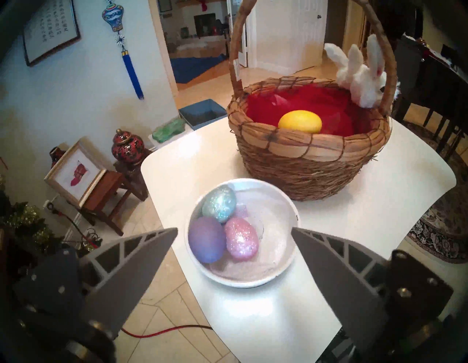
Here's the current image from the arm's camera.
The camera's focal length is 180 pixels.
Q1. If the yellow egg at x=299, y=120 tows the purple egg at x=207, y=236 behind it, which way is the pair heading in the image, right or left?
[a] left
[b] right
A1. b

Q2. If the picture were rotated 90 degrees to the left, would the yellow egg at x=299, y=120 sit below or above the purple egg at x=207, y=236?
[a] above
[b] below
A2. a

